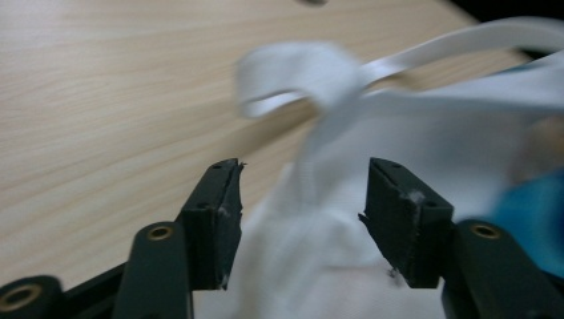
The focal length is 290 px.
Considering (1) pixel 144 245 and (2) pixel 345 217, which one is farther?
(2) pixel 345 217

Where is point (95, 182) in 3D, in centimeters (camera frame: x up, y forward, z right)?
(-1.3, 15.4, -10.0)

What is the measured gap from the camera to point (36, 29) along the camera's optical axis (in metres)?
0.205

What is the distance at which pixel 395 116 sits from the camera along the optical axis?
20.6 cm

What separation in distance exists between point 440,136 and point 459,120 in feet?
0.062

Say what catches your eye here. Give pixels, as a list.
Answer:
- handle strap (299,73)

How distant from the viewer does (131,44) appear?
22.2 cm

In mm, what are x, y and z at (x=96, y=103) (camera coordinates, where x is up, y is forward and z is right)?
(36, 183, -118)

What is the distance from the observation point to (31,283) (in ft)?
0.189

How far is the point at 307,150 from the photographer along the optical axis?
0.189 meters

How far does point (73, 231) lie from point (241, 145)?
0.103 metres

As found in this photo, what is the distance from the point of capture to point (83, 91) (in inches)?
7.31

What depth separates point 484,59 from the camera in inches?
15.37

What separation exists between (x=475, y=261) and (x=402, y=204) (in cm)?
2.2

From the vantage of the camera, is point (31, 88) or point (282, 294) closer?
point (282, 294)

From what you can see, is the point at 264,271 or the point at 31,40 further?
the point at 31,40

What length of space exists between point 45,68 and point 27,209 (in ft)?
0.337

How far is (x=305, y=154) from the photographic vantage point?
18.7cm
